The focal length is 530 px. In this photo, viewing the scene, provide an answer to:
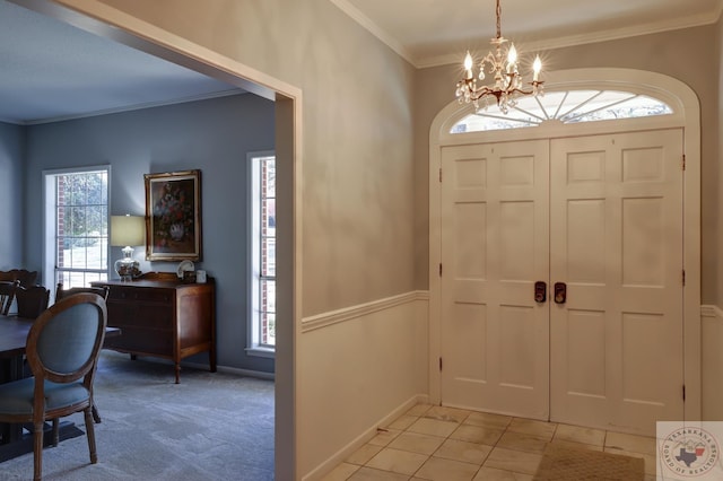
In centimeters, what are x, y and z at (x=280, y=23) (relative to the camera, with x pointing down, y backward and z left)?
(-112, -273, 41)

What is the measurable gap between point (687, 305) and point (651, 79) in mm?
1560

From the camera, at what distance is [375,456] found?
3.36m

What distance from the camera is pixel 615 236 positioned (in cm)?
377

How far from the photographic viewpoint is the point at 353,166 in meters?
3.44

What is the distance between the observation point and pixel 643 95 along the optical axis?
12.2ft

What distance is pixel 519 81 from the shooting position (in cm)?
242

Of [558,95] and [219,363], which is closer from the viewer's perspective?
[558,95]

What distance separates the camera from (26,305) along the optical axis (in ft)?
13.4

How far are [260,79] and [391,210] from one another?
1.70 m

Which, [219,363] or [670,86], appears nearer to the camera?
[670,86]

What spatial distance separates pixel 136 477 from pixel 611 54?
415cm

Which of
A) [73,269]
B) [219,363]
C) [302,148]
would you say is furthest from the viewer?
[73,269]

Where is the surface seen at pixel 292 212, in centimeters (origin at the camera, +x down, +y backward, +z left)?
(-15, -282, 37)

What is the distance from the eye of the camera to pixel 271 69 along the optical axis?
2.65 meters

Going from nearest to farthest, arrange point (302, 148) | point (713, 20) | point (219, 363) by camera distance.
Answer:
point (302, 148) → point (713, 20) → point (219, 363)

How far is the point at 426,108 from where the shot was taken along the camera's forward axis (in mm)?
4375

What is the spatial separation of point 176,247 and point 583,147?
398 centimetres

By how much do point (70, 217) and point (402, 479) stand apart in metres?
5.41

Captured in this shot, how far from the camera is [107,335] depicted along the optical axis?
349cm

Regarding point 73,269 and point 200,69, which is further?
point 73,269

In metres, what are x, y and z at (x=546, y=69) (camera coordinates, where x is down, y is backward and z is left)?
(-1.28, -3.96, -1.38)

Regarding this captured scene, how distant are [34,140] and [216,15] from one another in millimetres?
5521
